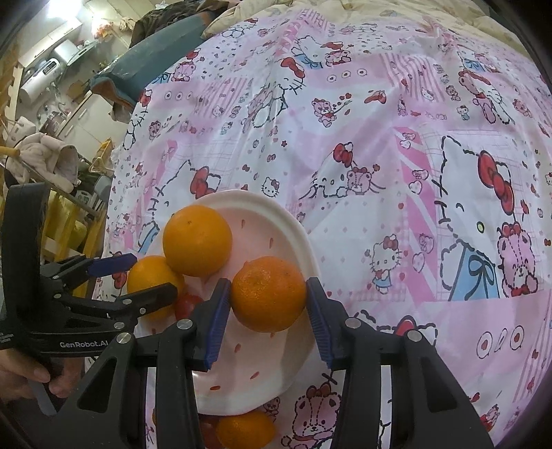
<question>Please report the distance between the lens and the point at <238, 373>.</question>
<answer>5.6 inches</answer>
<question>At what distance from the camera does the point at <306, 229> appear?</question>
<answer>6.7 inches</answer>
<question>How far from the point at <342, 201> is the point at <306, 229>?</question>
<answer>1.5 inches</answer>
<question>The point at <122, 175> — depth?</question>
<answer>13.5 inches</answer>
